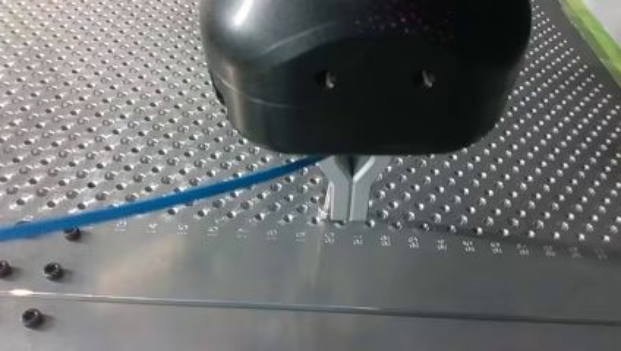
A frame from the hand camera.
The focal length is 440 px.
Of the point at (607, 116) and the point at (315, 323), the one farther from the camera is the point at (607, 116).
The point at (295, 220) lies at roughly 31.6 cm from the camera.
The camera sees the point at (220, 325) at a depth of 25.6 cm.
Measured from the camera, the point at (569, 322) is 28.4 cm away.
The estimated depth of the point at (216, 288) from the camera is 27.2 cm.
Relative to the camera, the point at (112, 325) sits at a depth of 24.9 cm.
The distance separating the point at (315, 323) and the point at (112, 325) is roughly 11.4 cm.
